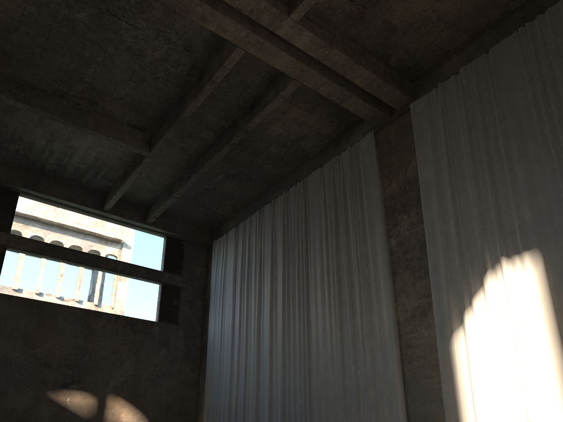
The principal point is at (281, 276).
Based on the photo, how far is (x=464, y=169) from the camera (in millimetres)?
9184

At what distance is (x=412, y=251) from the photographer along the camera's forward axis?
9.94 meters

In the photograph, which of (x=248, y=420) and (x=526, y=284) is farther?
(x=248, y=420)

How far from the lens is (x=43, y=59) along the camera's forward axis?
10.4 meters

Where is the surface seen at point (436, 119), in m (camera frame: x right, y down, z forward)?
(3.21, -3.24, 9.98)

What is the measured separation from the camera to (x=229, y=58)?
382 inches

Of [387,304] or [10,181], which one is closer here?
[387,304]

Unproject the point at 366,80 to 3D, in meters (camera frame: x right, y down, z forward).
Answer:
(1.80, -4.15, 10.25)

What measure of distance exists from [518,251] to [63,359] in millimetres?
11905

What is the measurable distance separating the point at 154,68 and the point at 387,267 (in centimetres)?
670

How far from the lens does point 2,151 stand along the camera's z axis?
13457 millimetres

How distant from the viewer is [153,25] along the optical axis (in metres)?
9.61

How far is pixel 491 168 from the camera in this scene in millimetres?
8670

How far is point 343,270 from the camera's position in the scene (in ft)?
37.1

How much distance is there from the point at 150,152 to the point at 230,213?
4527 mm

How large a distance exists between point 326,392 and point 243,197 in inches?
294

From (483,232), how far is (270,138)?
6.51 meters

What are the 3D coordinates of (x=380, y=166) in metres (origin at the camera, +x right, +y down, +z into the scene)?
(2.31, -2.58, 11.32)

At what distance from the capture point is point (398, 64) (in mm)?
10541

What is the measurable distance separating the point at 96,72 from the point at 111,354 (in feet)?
26.0

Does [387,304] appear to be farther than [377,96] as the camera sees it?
No

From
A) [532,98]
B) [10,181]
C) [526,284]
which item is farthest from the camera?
[10,181]

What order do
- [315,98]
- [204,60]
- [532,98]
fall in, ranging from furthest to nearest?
[315,98]
[204,60]
[532,98]
